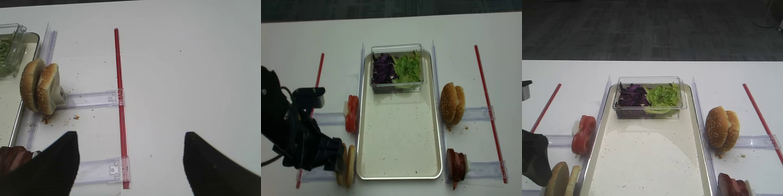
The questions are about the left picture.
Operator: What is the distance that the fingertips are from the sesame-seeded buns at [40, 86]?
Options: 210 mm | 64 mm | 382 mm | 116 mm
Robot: 210 mm
